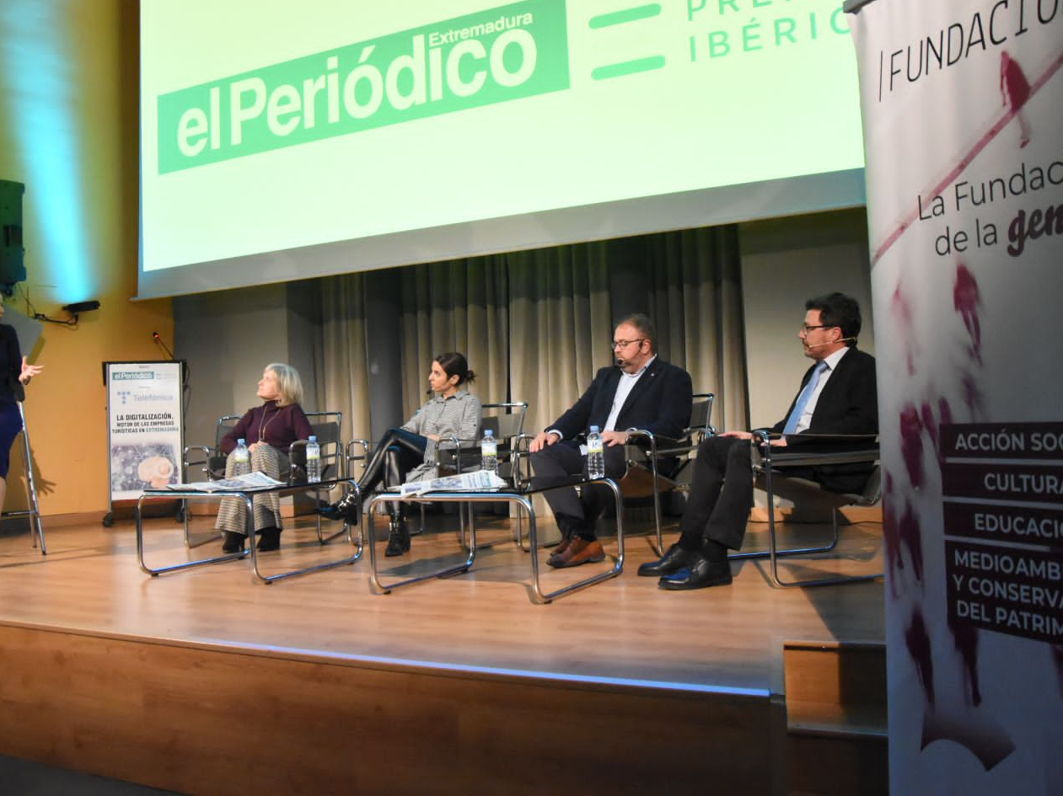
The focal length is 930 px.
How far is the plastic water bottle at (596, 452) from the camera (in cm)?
334.4
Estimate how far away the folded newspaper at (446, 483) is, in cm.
313.1
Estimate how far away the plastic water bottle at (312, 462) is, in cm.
420.7
